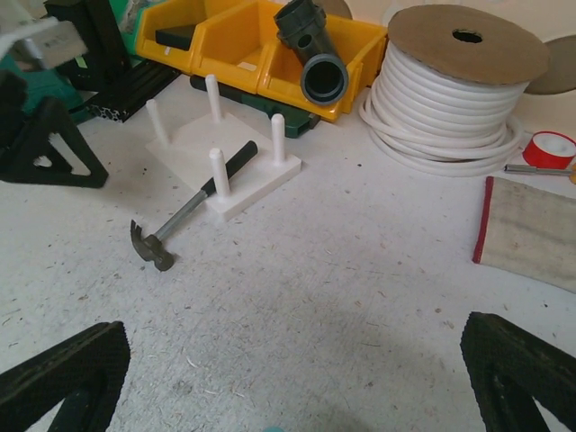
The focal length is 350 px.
Operator: Give me the side offset to the white peg board at [202, 147], measured from the fingertips.
Robot: 10.7 centimetres left
Operator: Give the along-axis distance from the fingertip plane to the white peg board at [202, 147].
Robot: 34.0 centimetres
